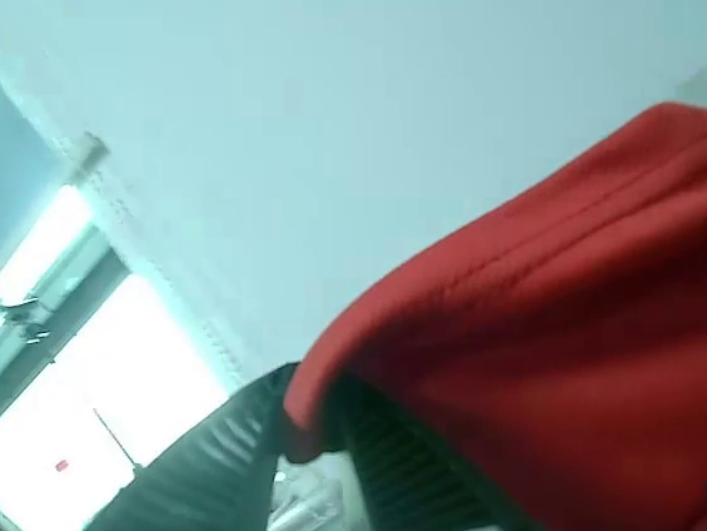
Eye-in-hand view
I need to know which is nearer the camera, the surface at column 172, row 118 or the surface at column 56, row 277.
the surface at column 172, row 118
From the camera, how far is the surface at column 123, row 388, in feet?
4.6 feet
Work out how far the surface at column 120, row 422 is from the camera's viewpoint. (Unit: feet)
4.7 feet
